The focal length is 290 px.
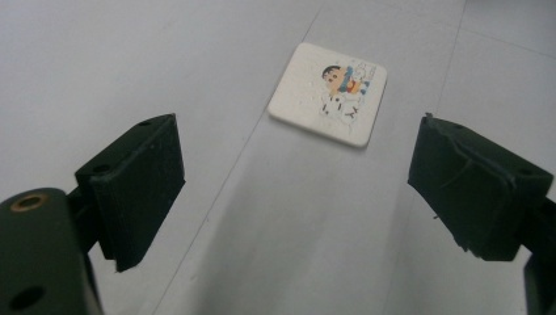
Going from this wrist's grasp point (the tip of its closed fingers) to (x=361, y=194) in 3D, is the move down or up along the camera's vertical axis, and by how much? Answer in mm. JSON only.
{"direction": "down", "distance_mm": 24}

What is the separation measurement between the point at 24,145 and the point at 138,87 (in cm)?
6.9

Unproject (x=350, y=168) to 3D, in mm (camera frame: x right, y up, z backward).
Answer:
(39, -6, -152)

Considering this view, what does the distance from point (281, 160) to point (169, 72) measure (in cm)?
8.9

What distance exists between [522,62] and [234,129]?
0.618ft

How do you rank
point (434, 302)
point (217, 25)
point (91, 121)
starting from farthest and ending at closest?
point (217, 25)
point (91, 121)
point (434, 302)

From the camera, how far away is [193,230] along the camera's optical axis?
0.139m

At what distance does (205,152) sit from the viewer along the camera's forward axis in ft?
0.504

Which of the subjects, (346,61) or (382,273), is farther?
(346,61)

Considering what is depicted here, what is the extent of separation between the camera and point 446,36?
18.8cm

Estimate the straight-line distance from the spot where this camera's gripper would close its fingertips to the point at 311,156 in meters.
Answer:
0.048

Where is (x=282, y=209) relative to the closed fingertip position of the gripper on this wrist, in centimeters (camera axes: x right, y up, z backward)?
(-0.3, -3.0, -3.5)

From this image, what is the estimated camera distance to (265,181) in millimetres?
148

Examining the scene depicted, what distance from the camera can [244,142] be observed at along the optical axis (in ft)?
0.512

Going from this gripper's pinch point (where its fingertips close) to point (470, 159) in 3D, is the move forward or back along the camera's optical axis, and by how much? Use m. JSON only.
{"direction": "back", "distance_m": 0.036}

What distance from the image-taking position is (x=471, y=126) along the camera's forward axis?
0.533 feet

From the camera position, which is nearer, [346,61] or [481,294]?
[481,294]

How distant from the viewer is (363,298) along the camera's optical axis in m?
0.127

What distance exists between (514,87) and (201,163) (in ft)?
0.635

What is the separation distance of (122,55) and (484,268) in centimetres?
23.3

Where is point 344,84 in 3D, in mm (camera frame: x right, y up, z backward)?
(39, 44, -169)

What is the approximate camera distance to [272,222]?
14.0 centimetres

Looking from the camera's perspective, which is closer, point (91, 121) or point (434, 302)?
point (434, 302)

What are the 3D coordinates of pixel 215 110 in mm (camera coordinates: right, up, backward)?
(-36, 27, -163)

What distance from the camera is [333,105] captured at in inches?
6.45

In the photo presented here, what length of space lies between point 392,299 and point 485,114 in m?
0.120

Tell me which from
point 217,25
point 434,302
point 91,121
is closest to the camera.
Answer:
point 434,302
